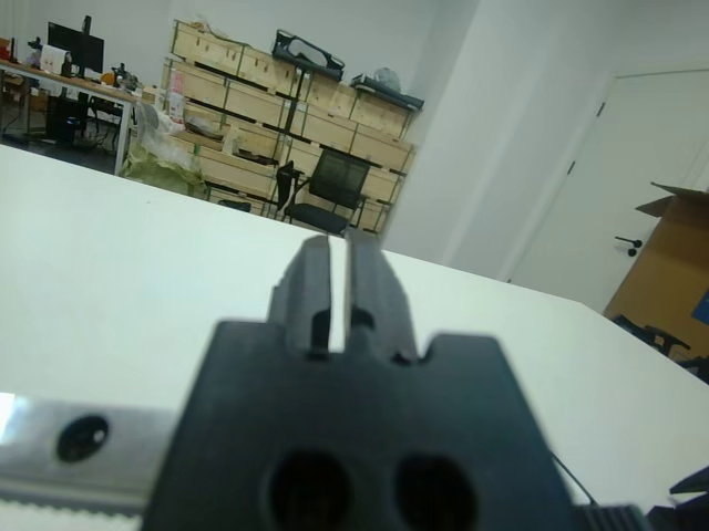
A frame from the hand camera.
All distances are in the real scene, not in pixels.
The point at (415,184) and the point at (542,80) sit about 1.39 meters from each other.
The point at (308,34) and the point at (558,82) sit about 2.41 meters from each other.
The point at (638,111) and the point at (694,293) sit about 1.60 meters from each other.
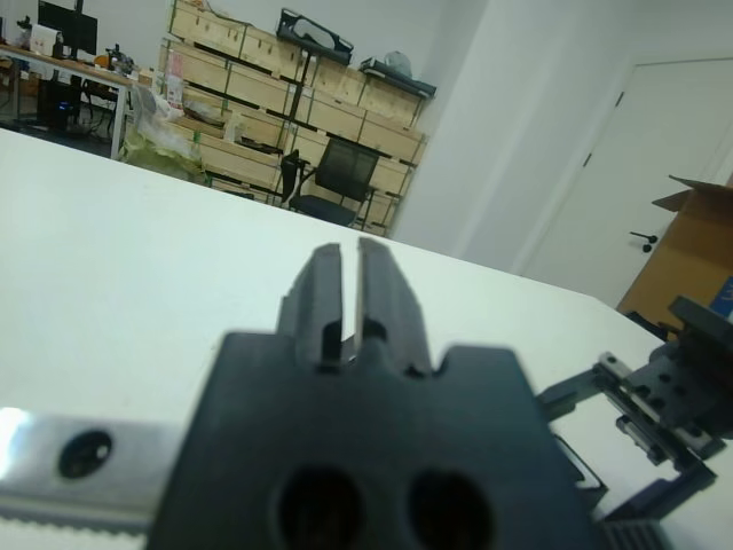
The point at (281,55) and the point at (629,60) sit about 3.02 meters from each other.
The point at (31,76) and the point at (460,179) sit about 4.18 meters from each other.
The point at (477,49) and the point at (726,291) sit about 2.42 meters from each other.
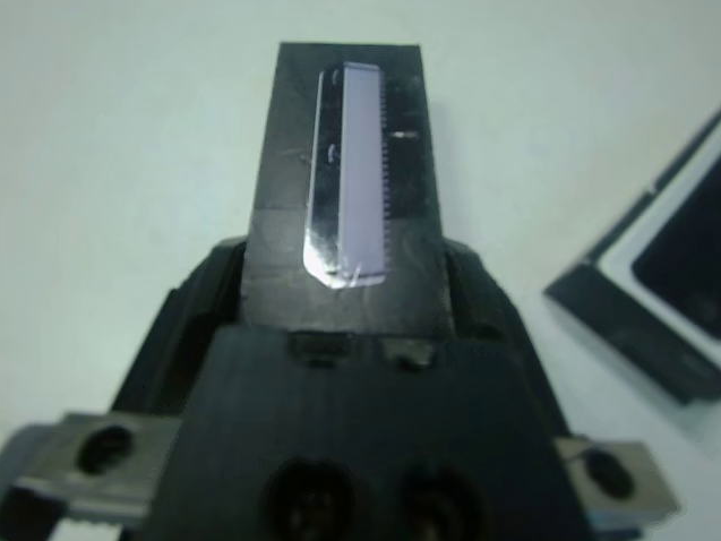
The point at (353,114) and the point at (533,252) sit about 0.08 meters from each other.
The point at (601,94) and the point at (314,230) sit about 0.17 meters from each other.
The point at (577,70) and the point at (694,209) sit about 0.10 meters from each other.
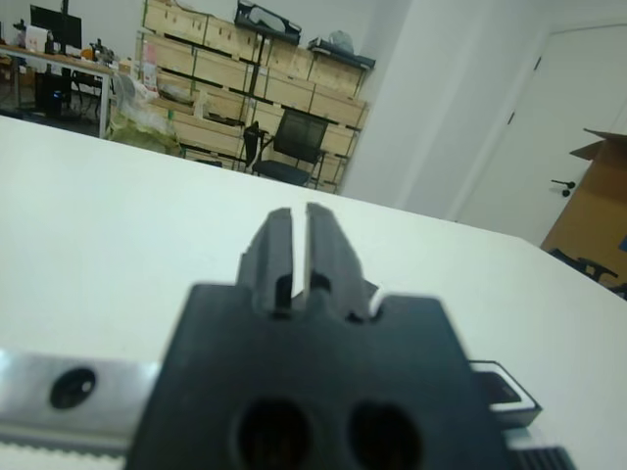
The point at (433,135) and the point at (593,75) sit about 1.29 meters from each other.
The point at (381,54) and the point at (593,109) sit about 1.88 meters from each other.
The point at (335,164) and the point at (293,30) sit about 1.48 meters from each other.
